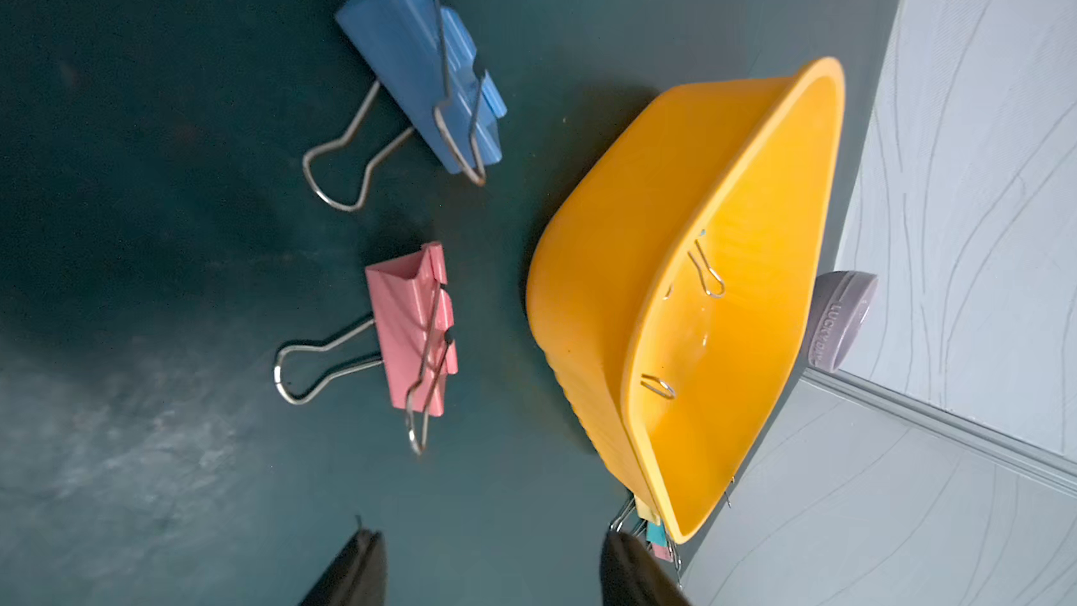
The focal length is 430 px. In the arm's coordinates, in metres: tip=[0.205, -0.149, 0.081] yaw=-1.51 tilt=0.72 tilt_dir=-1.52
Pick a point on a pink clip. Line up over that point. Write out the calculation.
Pink clip: pixel (413, 328)
Going straight down, the gripper lands at: (350, 393)
Offset right in the image ≈ 0.018 m
Offset up in the image ≈ 0.023 m
Image right, in the arm's axes = (cos(yaw), sin(yaw)) = (cos(-1.51), sin(-1.51)) = (0.061, -0.998)
Image up, in the arm's axes = (-sin(yaw), cos(yaw)) = (0.998, 0.061)
Move = offset right * image right + offset up * image up = 0.018 * (0.061, -0.998) + 0.023 * (0.998, 0.061) = (0.024, -0.017) m
New position = tip + move = (0.205, -0.149) + (0.024, -0.017) = (0.229, -0.166) m
Distance to move = sqrt(0.024^2 + (-0.017)^2) = 0.029 m
Lined up already (within 0.02 m)? 0.029 >= 0.02, so no
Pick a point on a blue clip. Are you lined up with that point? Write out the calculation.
Blue clip: pixel (420, 55)
Going straight down, the gripper lands at: (350, 393)
Offset right in the image ≈ 0.028 m
Offset up in the image ≈ 0.093 m
Image right, in the arm's axes = (cos(yaw), sin(yaw)) = (cos(-1.51), sin(-1.51)) = (0.061, -0.998)
Image up, in the arm's axes = (-sin(yaw), cos(yaw)) = (0.998, 0.061)
Move = offset right * image right + offset up * image up = 0.028 * (0.061, -0.998) + 0.093 * (0.998, 0.061) = (0.095, -0.022) m
New position = tip + move = (0.205, -0.149) + (0.095, -0.022) = (0.300, -0.171) m
Distance to move = sqrt(0.095^2 + (-0.022)^2) = 0.098 m
Lined up (within 0.02 m)? 0.098 >= 0.02, so no
